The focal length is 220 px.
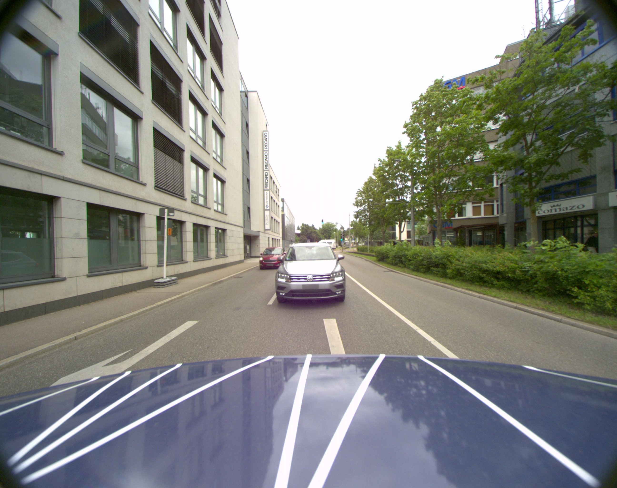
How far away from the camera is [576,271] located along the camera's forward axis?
14.8 ft

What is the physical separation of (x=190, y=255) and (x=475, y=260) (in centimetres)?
1217

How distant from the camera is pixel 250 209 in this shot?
26.7 metres

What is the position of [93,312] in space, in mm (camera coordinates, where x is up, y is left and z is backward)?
(-1719, 5595, -5614)

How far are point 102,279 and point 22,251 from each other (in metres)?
1.78

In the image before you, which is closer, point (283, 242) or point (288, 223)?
point (283, 242)

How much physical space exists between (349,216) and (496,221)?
38.4m

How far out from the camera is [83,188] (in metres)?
5.89

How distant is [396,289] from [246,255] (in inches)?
762

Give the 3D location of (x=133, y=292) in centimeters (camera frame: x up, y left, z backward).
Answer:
(-158, 608, -749)

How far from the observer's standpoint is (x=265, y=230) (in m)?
29.8

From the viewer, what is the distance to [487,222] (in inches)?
985

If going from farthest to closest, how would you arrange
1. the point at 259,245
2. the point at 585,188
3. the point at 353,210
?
1. the point at 353,210
2. the point at 259,245
3. the point at 585,188

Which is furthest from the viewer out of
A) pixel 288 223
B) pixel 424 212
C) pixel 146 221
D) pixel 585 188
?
pixel 288 223

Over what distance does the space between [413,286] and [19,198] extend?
11665 mm

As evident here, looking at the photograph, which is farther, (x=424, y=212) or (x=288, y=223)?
(x=288, y=223)

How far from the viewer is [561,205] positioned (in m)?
13.0

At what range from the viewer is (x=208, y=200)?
43.9 feet

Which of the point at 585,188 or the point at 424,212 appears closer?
the point at 585,188

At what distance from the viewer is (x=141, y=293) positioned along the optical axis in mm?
7834

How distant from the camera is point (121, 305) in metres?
6.24

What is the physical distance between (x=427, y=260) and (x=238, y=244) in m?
14.3

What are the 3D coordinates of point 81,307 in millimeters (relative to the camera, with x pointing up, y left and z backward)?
(-1623, 6051, -5739)
